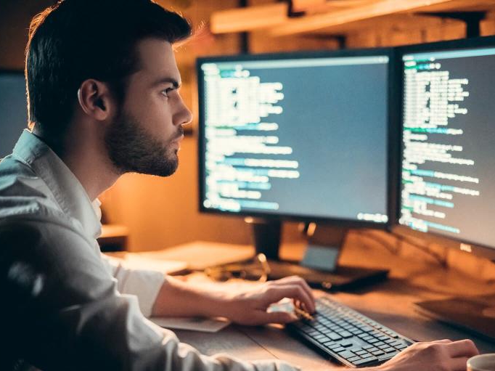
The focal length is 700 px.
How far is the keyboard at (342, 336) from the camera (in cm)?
115.9
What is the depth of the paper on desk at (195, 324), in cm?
130.7
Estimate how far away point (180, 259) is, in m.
1.826
